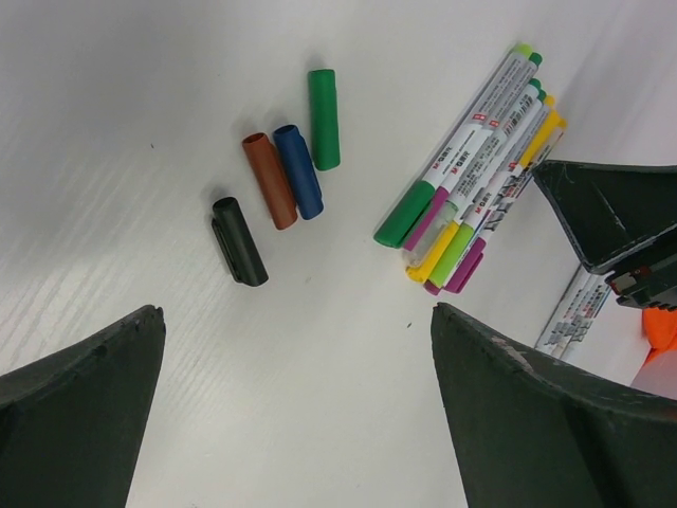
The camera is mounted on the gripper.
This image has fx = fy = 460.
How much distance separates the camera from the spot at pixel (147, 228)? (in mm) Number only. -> 174
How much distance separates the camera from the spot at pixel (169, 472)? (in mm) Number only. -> 222
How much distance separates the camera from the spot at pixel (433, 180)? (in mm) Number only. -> 255
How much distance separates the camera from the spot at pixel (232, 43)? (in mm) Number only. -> 170
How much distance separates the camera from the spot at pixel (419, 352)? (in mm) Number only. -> 321
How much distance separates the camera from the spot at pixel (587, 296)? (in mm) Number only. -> 451
